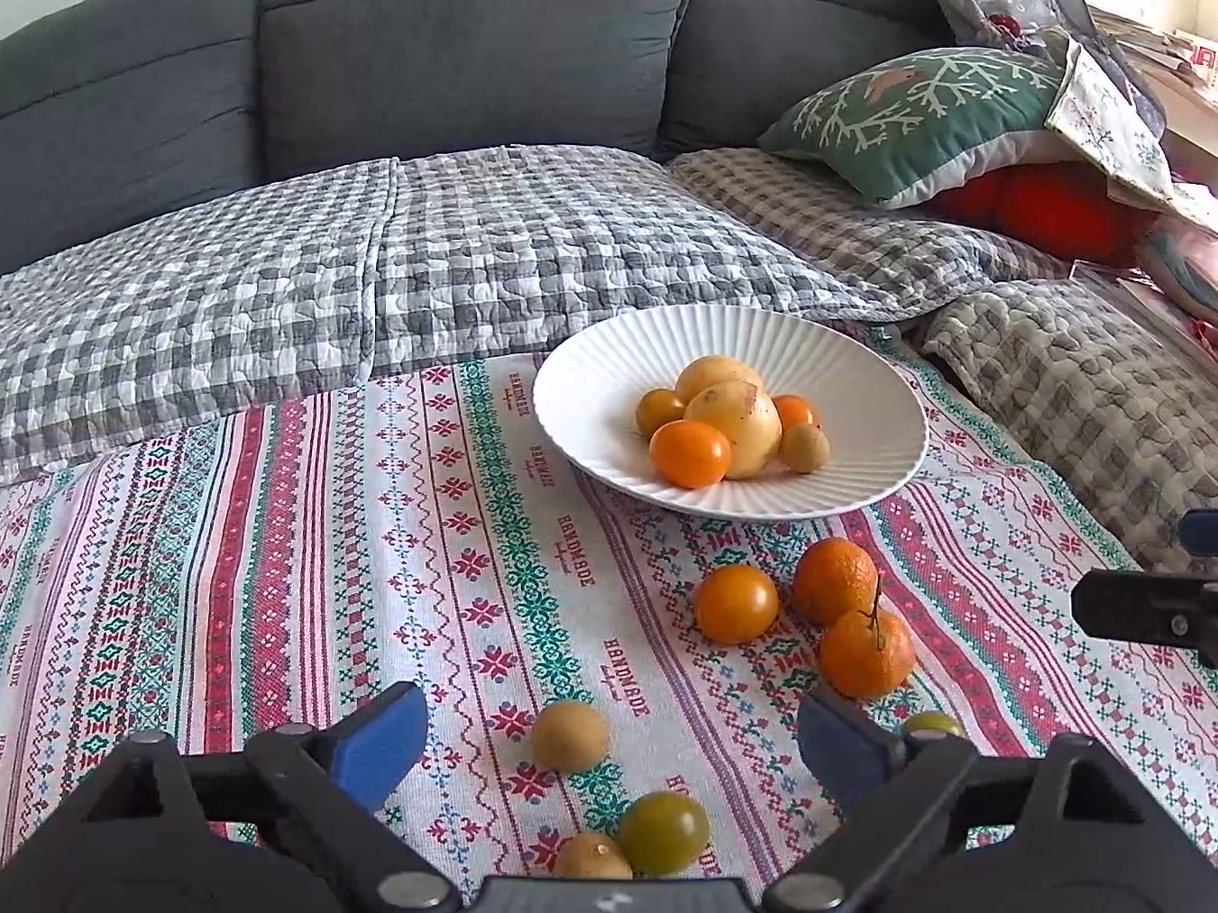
(1) If the gripper were directly over the small tan fruit at (568, 736) but should be over the small brown fruit at (805, 446), which way should it shift to correct the error, right or left?
Solution: Right
(2) Asked to hand over the right-hand one of the two as seen in the picture, which would you give, the small brown fruit at (805, 446) or the small tan fruit at (568, 736)?
Solution: The small brown fruit
(3) If the striped embroidered cloth at (318, 554) must leave the photo by the nearest side, which way does it travel, right or left?
Solution: Left
